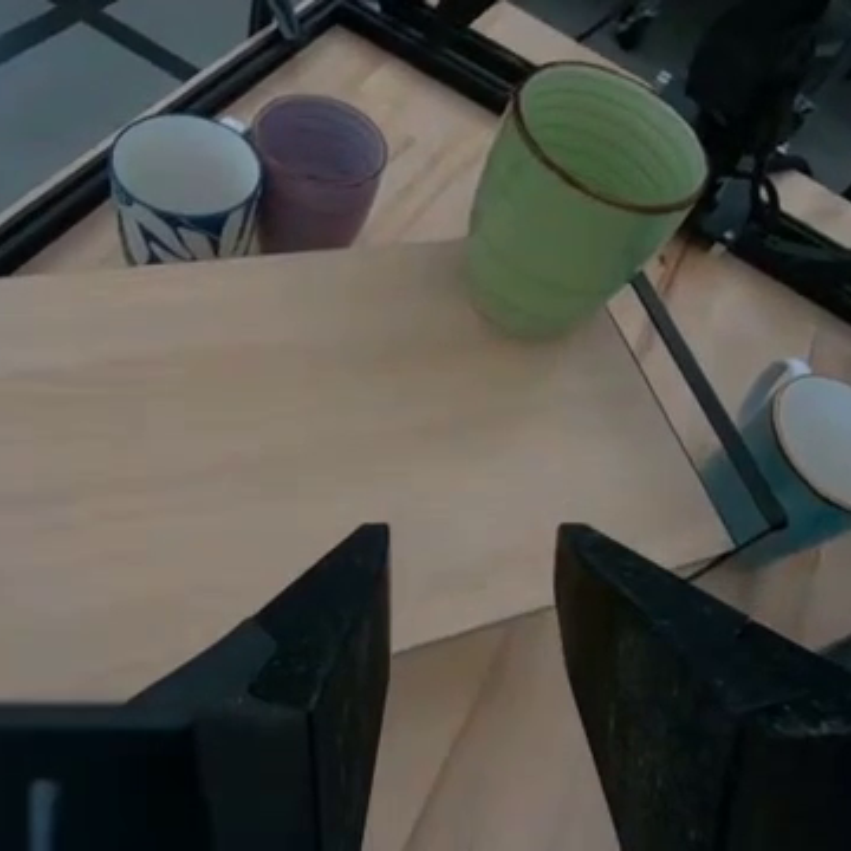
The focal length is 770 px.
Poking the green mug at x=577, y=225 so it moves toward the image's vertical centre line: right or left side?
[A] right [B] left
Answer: A
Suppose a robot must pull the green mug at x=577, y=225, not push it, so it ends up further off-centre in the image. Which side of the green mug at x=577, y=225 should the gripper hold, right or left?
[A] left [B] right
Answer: B
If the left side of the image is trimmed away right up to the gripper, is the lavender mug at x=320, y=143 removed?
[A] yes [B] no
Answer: A
